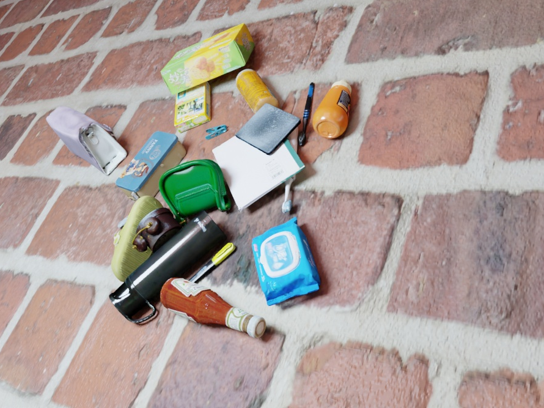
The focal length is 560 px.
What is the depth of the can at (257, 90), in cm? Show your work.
Edge pixels: (247, 68), (275, 106)
Actual size ≈ 10.7 cm
Size in the image = √((275 - 247)² + (106 - 68)²) = 47 px
Depth = focal length · actual size / size in the image = 560 · 10.7 / 47 = 127.5 cm
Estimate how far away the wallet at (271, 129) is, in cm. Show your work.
Edge pixels: (235, 135), (300, 119)
Actual size ≈ 13.5 cm
Size in the image = √((300 - 235)² + (135 - 119)²) = 67 px
Depth = focal length · actual size / size in the image = 560 · 13.5 / 67 = 112.8 cm
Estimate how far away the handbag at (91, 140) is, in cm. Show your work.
Edge pixels: (49, 113), (122, 161)
Actual size ≈ 22.4 cm
Size in the image = √((122 - 49)² + (161 - 113)²) = 87 px
Depth = focal length · actual size / size in the image = 560 · 22.4 / 87 = 144.2 cm
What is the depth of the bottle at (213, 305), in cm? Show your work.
Edge pixels: (162, 287), (264, 333)
Actual size ≈ 19.0 cm
Size in the image = √((264 - 162)² + (333 - 287)²) = 112 px
Depth = focal length · actual size / size in the image = 560 · 19.0 / 112 = 95.0 cm
